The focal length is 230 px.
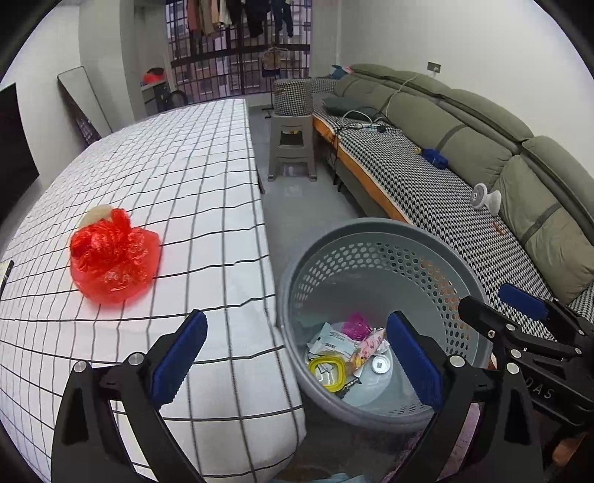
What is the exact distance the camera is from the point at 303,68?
2968 mm

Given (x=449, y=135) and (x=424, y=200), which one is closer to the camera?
(x=424, y=200)

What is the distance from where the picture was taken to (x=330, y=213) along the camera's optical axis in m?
1.442

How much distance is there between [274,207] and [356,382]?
1.243 m

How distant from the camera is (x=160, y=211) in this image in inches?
10.98

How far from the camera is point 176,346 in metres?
0.077

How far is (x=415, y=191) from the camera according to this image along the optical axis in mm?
815

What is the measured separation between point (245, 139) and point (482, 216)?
99.5 centimetres

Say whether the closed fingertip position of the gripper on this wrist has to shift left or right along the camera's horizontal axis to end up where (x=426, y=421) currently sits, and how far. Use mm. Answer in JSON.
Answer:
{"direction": "right", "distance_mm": 112}

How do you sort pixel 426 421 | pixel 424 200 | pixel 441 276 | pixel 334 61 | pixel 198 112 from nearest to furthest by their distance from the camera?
pixel 426 421 < pixel 441 276 < pixel 198 112 < pixel 424 200 < pixel 334 61

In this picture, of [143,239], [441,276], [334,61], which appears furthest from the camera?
[334,61]

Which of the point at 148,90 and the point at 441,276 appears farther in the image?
the point at 148,90

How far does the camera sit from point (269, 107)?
3.220m

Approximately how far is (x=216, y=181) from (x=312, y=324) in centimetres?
29.8

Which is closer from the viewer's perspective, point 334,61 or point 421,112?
point 421,112

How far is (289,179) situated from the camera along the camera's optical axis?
170.6 cm

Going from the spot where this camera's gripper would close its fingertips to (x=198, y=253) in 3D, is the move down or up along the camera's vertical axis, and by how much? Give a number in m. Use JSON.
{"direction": "up", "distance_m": 0.030}

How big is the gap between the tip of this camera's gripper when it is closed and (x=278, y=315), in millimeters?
51

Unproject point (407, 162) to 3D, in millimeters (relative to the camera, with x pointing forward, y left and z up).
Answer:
(1001, -562, 436)

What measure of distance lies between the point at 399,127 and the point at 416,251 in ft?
5.020

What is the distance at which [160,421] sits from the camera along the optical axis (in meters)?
0.040

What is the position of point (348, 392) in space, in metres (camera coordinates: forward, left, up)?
(0.367, -0.098, -0.277)

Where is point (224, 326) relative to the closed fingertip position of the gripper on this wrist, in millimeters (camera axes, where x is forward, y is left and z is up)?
(43, 60, -29)

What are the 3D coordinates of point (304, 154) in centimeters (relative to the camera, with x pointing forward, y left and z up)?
(158.2, -5.2, 69.9)

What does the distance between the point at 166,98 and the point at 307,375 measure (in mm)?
3598

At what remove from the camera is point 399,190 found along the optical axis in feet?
2.753

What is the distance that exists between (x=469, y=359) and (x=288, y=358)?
219 millimetres
